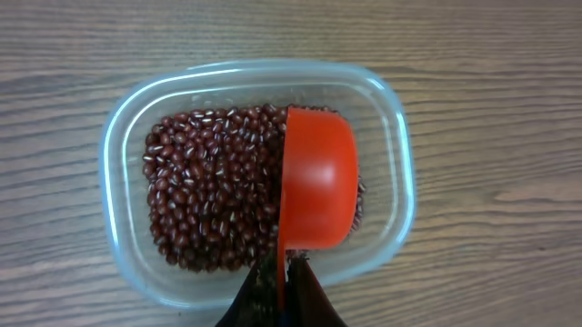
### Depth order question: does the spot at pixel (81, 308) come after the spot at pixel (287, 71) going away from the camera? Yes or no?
yes

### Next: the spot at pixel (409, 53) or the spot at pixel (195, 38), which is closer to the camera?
spot at pixel (195, 38)

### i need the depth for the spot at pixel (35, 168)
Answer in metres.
0.185

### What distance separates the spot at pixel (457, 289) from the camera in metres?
0.259

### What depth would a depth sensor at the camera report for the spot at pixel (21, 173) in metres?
0.183

